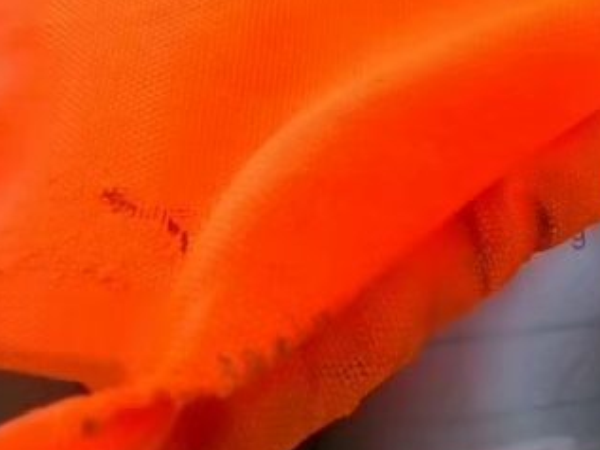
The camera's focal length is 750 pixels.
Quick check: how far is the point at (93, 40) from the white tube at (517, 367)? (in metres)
About 0.055 metres.
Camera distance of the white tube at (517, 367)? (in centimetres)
About 7.0 centimetres.
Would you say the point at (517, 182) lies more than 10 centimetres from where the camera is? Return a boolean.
False
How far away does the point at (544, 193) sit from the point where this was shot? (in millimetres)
About 63 millimetres.
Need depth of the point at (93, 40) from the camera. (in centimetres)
About 8.1 centimetres.
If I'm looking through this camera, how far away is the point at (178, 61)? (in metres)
About 0.074 metres.
